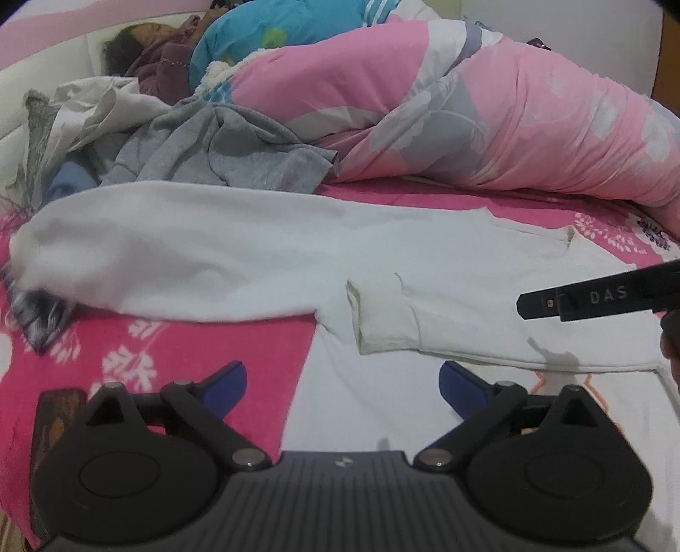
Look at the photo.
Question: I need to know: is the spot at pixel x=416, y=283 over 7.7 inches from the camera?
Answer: Yep

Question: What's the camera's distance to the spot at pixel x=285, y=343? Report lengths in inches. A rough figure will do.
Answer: 11 inches

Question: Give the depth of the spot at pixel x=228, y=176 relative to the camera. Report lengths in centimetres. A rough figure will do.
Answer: 38 centimetres

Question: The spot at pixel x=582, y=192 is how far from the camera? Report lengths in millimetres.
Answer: 445 millimetres

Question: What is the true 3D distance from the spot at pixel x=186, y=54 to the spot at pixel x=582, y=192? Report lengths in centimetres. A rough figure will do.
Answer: 82 centimetres

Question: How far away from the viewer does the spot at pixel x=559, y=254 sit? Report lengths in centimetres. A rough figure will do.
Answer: 39 centimetres

